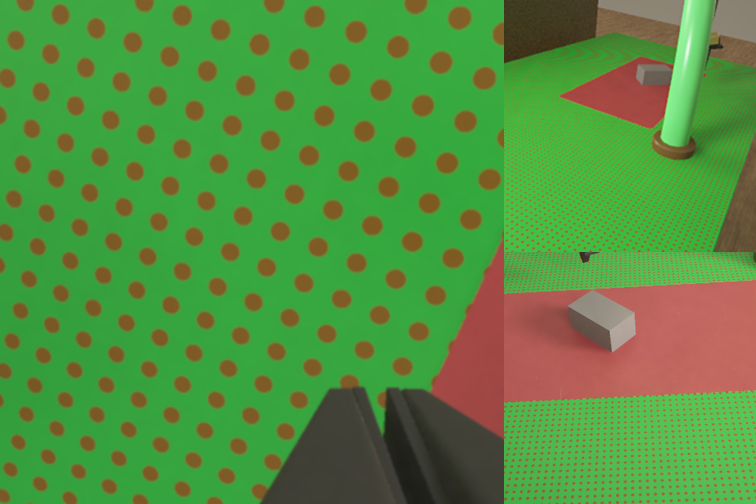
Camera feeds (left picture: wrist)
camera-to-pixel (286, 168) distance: 0.158 m.
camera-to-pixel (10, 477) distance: 0.196 m.
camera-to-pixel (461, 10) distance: 0.142 m.
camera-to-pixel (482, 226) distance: 0.151 m.
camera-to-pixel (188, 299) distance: 0.171 m.
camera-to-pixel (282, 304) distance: 0.166 m.
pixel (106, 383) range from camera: 0.182 m.
